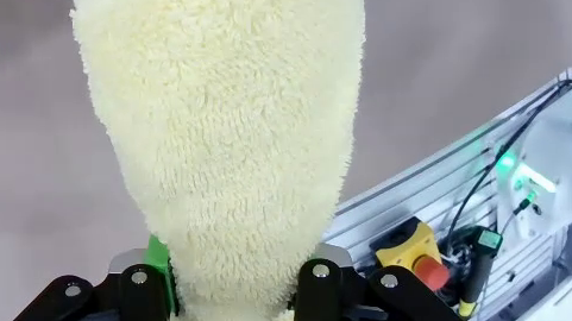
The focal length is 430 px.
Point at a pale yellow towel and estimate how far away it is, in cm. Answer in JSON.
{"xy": [219, 109], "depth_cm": 8.8}
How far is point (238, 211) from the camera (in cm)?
9.8
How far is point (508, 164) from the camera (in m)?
0.565
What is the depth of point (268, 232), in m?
0.102
